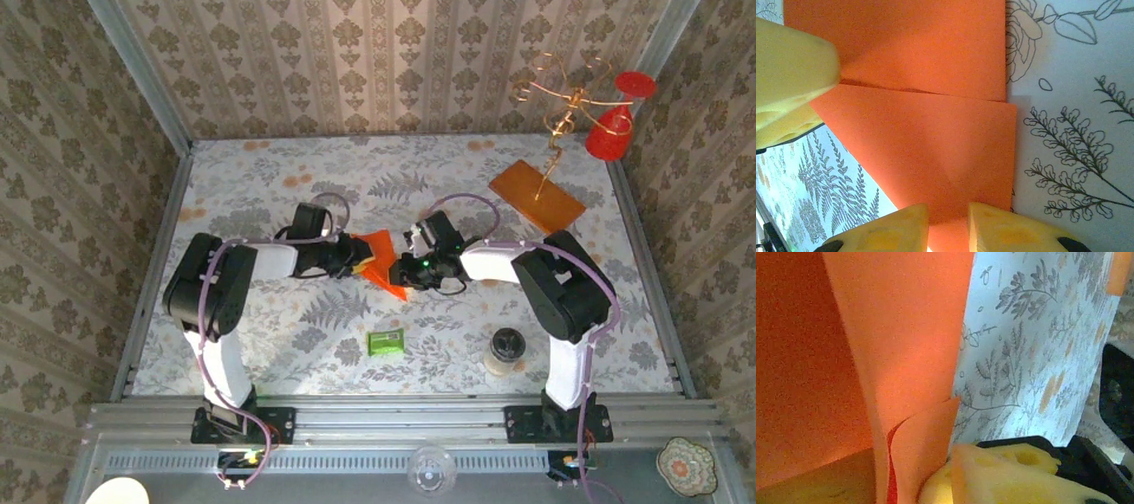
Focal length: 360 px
Figure out whether the paper seen at x=801, y=296 lies left or right of the hand.
=> left
I'm the arm. In my wrist camera, how far is the paper seen at x=801, y=296 above or below where I'm pointing, in metres? A rough figure will do. Positive means up.
=> +0.05
